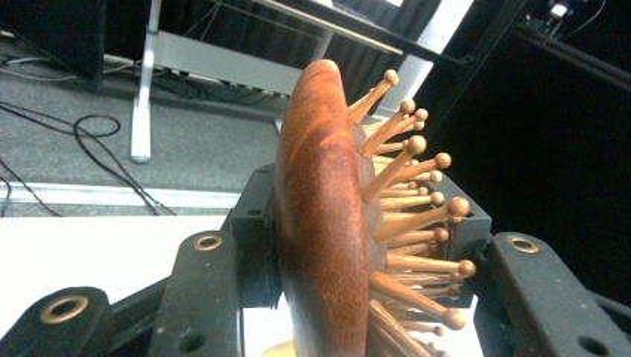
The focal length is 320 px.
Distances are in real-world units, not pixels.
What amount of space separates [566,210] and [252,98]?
167.0 centimetres

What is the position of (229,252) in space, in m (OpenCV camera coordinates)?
(-0.018, 0.016, 0.070)

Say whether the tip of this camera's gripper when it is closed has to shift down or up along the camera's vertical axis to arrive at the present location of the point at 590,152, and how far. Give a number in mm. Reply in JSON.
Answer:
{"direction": "up", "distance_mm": 86}

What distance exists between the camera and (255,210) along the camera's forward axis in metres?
0.082

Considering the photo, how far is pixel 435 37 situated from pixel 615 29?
1.225 m

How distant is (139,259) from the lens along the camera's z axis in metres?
0.311

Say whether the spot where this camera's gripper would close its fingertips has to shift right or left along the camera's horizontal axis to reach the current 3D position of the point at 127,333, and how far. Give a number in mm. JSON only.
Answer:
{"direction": "left", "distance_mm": 46}

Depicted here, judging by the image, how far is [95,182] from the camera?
1105mm

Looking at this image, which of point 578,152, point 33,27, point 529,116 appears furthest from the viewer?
point 33,27

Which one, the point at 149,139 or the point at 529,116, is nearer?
the point at 529,116

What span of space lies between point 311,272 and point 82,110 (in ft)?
5.336

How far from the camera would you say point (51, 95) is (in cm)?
132.8

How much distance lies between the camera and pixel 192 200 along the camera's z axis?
1.210 metres

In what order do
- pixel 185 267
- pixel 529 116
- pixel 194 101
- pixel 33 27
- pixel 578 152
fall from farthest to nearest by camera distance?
1. pixel 194 101
2. pixel 33 27
3. pixel 529 116
4. pixel 578 152
5. pixel 185 267

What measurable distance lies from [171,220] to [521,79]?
1.289m

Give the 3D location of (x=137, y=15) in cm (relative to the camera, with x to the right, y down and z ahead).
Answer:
(-75.9, -70.1, 137.6)

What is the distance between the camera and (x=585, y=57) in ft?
3.340

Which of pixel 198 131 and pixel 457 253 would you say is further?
pixel 198 131

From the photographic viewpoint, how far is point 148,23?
4.127 ft

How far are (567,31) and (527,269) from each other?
143.8 centimetres

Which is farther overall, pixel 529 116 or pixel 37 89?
pixel 37 89

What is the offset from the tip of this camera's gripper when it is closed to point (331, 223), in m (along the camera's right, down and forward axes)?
(-0.007, 0.002, -0.051)

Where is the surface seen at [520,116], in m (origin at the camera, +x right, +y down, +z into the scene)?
(0.750, -0.223, 1.163)

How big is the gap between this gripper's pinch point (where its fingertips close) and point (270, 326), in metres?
0.239

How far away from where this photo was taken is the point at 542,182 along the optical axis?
1.082m

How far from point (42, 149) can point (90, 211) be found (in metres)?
0.332

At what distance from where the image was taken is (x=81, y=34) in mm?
1210
